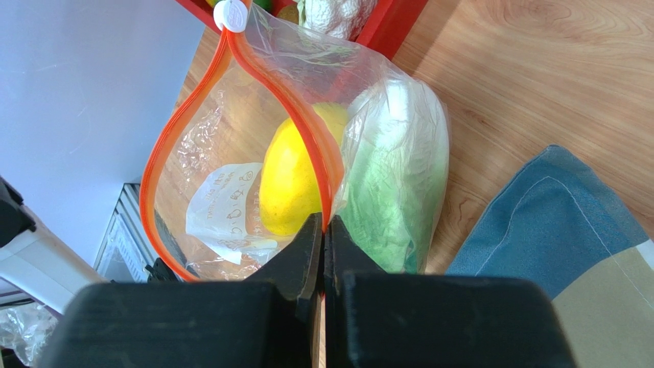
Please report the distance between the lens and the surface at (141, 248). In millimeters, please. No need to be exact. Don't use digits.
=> Six hundred seventy-four millimetres.
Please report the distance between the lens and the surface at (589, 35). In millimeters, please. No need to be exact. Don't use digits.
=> Two hundred sixty-three millimetres.
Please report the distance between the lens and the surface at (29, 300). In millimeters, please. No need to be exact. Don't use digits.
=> Seven hundred twenty-three millimetres.
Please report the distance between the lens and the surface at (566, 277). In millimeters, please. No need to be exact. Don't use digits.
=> One hundred ninety-four millimetres.
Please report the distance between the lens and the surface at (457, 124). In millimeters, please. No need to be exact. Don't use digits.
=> Three hundred twenty-one millimetres.
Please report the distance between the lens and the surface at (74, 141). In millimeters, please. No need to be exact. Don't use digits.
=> Five hundred ninety-eight millimetres.
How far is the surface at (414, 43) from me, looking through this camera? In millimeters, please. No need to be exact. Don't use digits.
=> Three hundred forty-eight millimetres.
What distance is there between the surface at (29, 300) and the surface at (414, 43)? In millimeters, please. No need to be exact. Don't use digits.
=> Nine hundred thirty millimetres.
